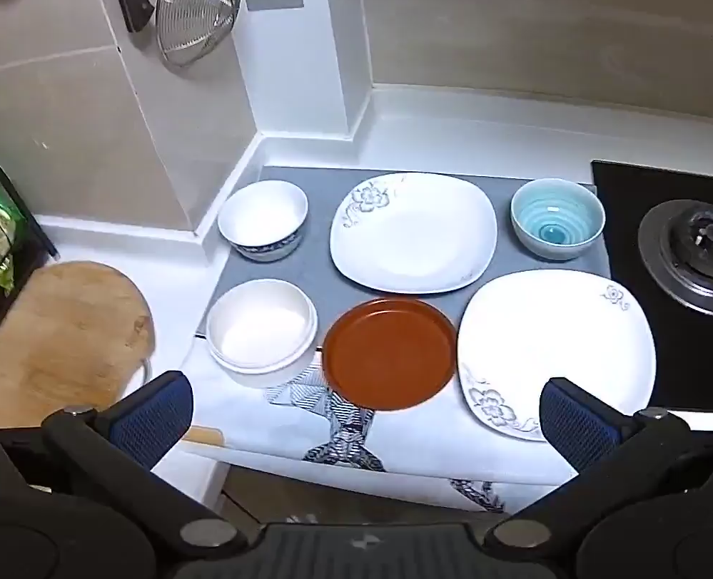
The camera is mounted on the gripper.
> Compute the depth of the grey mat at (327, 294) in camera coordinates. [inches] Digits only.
25.7
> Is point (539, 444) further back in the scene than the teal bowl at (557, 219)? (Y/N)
N
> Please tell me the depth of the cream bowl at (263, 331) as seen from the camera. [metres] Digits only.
0.621
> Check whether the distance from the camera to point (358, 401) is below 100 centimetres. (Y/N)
Y
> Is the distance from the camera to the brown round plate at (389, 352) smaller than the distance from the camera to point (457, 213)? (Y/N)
Y
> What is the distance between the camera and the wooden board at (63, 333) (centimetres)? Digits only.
65.4
